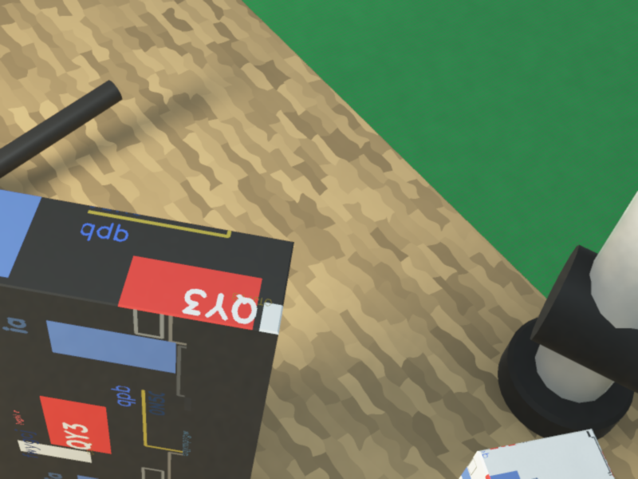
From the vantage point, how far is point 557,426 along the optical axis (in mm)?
705

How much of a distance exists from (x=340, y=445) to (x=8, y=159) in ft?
1.240

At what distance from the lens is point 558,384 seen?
70.6 cm

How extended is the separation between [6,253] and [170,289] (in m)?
0.081

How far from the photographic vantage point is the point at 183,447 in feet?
1.733

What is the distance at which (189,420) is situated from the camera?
0.498m

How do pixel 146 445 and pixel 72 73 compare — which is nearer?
pixel 146 445

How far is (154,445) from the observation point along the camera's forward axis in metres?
0.531

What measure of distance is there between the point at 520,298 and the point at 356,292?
155 mm

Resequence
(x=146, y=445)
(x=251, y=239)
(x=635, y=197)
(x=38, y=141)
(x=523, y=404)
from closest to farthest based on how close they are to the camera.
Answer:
(x=251, y=239) < (x=146, y=445) < (x=635, y=197) < (x=523, y=404) < (x=38, y=141)

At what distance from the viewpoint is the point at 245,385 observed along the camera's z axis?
45.9cm

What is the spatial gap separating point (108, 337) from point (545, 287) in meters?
1.517

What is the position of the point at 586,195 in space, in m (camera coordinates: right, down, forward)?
(0.617, -0.100, 2.016)

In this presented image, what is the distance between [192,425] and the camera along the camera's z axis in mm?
504

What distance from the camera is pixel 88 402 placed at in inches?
19.52

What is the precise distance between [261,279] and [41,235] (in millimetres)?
110

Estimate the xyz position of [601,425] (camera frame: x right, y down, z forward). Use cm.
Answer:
(22.8, 14.9, 70.5)

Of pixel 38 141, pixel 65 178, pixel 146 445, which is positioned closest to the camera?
pixel 146 445

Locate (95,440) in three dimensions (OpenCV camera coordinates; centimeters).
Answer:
(-13.7, 12.3, 53.5)

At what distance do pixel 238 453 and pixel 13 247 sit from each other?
0.619 ft

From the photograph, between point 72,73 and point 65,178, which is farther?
point 72,73

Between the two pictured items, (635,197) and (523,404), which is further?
(523,404)

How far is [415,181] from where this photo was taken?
0.885 metres
